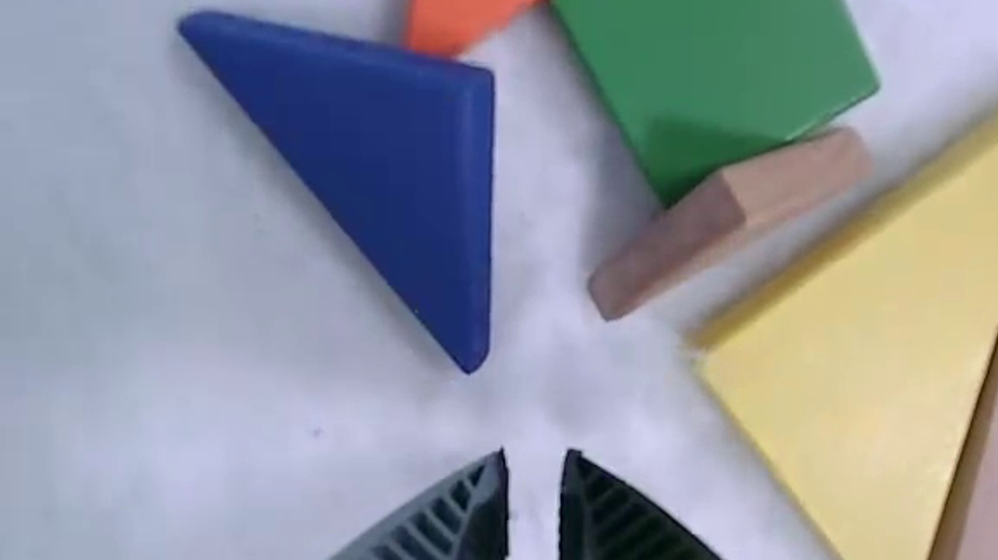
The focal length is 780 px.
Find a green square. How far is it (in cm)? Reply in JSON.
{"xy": [716, 38], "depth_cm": 10.8}
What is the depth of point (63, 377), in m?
0.131
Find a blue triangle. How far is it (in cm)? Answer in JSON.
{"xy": [372, 161], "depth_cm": 10.9}
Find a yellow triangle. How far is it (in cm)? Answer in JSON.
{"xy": [882, 358], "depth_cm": 12.1}
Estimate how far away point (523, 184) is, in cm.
11.9
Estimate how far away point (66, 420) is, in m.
0.134
